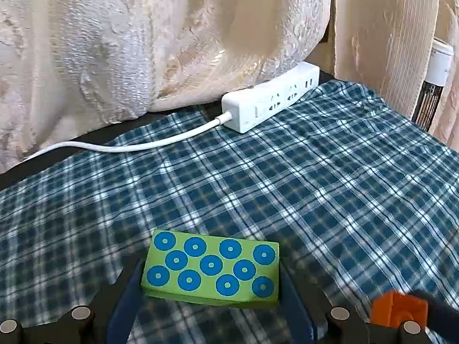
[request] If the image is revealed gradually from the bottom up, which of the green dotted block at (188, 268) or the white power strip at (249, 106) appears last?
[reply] The white power strip
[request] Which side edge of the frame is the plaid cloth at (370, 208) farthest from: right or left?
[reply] Left
